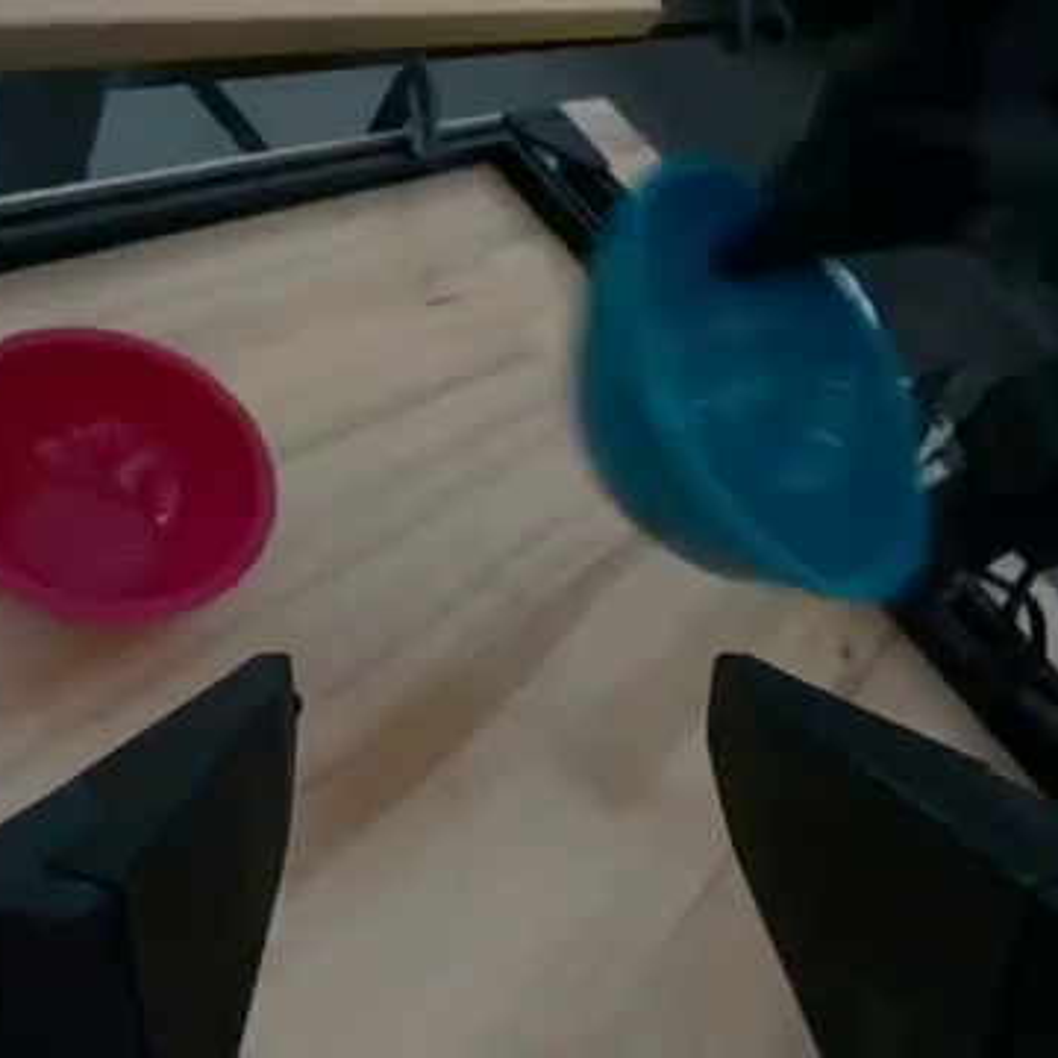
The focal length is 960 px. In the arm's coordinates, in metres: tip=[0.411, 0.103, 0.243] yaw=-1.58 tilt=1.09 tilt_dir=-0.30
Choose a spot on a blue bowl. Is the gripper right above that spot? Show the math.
Blue bowl: pixel (742, 386)
Spot straight below the gripper: (75, 1048)
Gap right in the image ≈ 0.161 m
Gap up in the image ≈ 0.211 m
Image right, in the arm's axes = (cos(yaw), sin(yaw)) = (cos(-1.58), sin(-1.58)) = (-0.009, -1.000)
Image up, in the arm's axes = (-sin(yaw), cos(yaw)) = (1.000, -0.009)
Move = gap right × image right + gap up × image up = 0.161 × (-0.009, -1.000) + 0.211 × (1.000, -0.009) = (0.210, -0.163) m
Goal = tip + move = (0.411, 0.103) + (0.210, -0.163) = (0.621, -0.060) m
Distance to move = √(0.210² + (-0.163)²) = 0.266 m
Lined up (within 0.02 m)? 0.266 ≥ 0.02, so no
